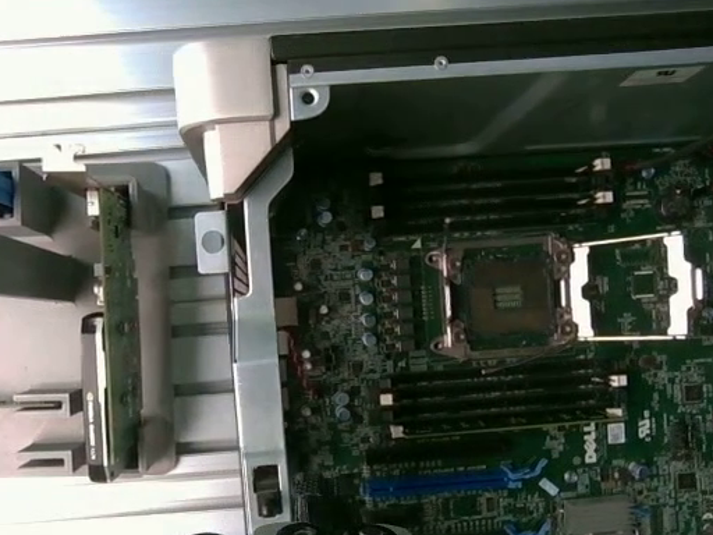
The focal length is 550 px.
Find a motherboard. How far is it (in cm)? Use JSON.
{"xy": [499, 322], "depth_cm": 35.2}
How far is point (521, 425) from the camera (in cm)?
34.7
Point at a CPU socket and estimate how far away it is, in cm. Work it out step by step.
Location: (506, 286)
Edge pixels: (442, 301), (568, 294)
Span in pixels = √((568 − 442)² + (301 − 294)²) = 126 px
Actual span ≈ 8.2 cm
Depth = focal length × actual span ÷ span in pixels = 550 × 8.2 ÷ 126 = 35.8 cm
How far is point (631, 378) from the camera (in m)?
0.357
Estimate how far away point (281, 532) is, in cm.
10.9
